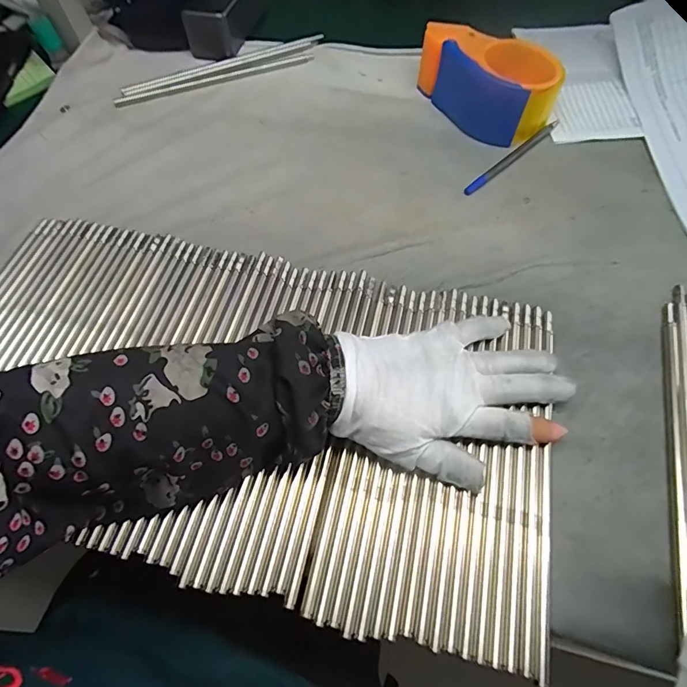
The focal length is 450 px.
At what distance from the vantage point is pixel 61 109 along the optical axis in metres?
0.496

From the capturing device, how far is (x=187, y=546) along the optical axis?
10.59 inches

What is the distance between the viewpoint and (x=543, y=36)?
1.777 feet

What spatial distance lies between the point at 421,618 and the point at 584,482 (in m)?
0.134

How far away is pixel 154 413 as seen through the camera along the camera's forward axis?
22.6 centimetres

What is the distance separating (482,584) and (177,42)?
0.641 m

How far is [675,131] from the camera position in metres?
0.441

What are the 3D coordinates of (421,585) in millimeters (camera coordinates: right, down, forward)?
(44, 138, 257)

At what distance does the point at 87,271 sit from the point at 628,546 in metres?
0.446

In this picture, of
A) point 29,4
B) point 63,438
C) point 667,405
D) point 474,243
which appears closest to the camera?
point 63,438

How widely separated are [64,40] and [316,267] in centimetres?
42.5

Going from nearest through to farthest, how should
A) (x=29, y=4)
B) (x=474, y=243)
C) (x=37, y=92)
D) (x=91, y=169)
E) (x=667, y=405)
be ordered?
1. (x=667, y=405)
2. (x=474, y=243)
3. (x=91, y=169)
4. (x=37, y=92)
5. (x=29, y=4)

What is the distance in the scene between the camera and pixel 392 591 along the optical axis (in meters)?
0.256

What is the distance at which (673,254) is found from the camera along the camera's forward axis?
37.1 cm

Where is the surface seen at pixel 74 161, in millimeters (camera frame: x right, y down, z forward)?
(-271, -183, 455)

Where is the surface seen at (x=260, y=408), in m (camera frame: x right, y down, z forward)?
(-0.045, 0.036, 0.245)

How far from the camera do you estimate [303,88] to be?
508 mm

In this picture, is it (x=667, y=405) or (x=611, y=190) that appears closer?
(x=667, y=405)

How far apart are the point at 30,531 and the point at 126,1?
60.1cm

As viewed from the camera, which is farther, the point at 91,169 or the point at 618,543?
the point at 91,169

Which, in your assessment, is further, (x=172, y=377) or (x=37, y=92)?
(x=37, y=92)

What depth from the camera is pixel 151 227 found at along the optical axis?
407 mm

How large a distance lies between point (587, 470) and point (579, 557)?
5.5 centimetres
